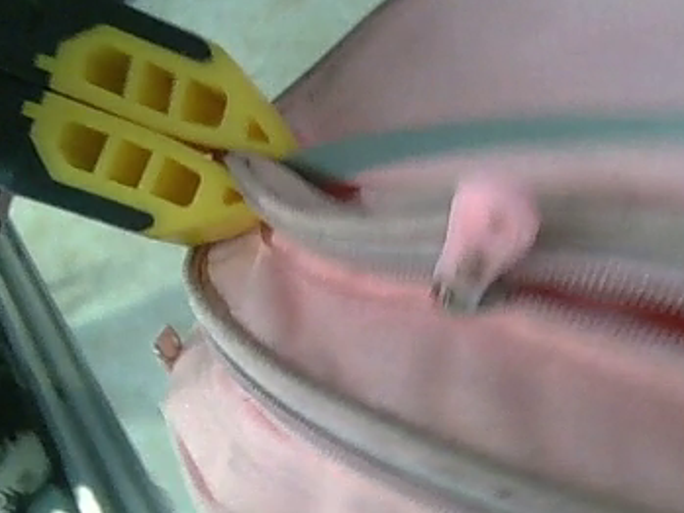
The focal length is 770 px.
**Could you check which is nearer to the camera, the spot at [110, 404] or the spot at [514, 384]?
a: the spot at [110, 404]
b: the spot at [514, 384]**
b

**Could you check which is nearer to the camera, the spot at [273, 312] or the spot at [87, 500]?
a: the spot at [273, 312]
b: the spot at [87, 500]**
a

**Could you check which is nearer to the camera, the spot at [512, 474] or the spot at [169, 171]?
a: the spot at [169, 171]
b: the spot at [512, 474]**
b

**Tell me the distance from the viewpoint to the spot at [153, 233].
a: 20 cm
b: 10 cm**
a

